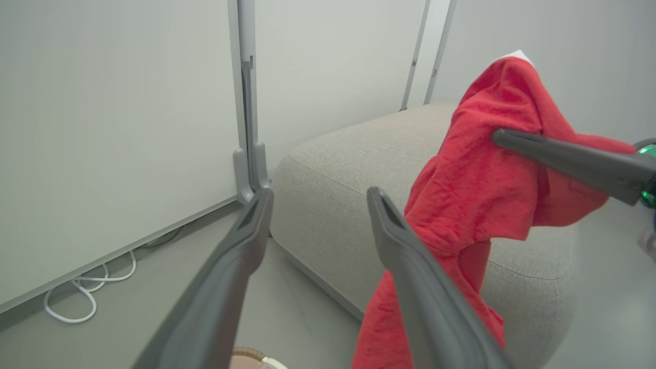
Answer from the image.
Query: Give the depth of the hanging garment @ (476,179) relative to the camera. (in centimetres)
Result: I'd estimate 17.2 centimeters.
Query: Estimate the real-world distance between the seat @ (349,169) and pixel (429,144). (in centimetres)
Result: I get 21.2 centimeters.
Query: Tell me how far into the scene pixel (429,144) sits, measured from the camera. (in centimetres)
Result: Depth: 55.9 centimeters.
